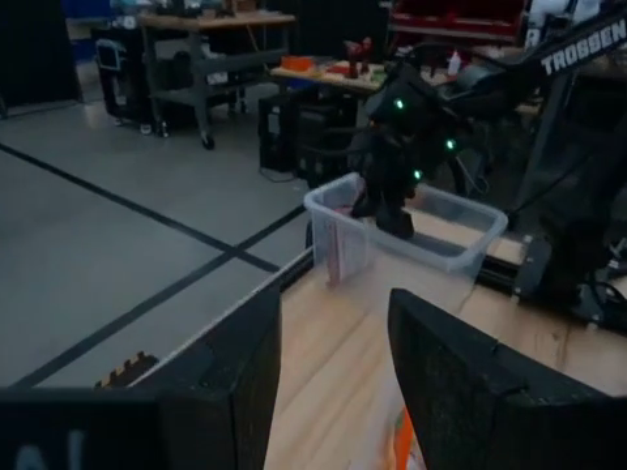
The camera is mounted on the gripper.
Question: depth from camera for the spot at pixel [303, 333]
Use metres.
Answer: approx. 0.600 m

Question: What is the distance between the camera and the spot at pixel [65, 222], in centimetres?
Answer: approx. 247.0 cm

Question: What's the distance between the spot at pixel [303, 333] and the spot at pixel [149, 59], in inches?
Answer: approx. 150.7 in

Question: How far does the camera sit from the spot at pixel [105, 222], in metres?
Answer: approx. 2.497 m

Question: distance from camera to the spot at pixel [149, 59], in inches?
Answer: approx. 146.1 in

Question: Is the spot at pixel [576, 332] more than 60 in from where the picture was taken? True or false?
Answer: false

